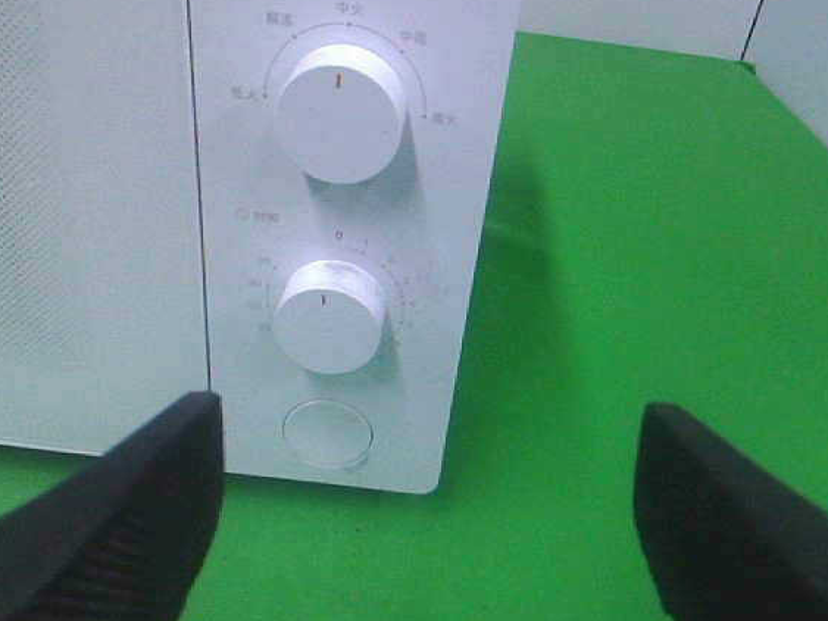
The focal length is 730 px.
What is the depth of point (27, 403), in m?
0.28
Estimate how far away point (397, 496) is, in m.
0.32
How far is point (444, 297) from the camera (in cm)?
25.5
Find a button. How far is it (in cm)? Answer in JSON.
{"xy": [327, 431], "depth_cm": 28.5}
